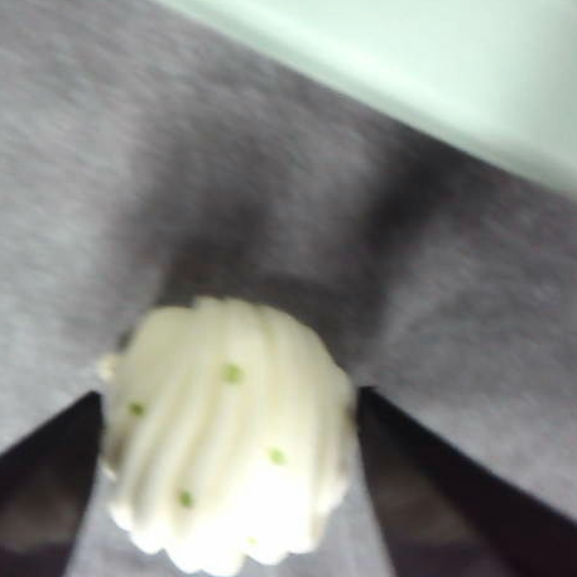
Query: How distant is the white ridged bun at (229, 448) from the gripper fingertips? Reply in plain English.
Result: My estimate: 2.6 cm.
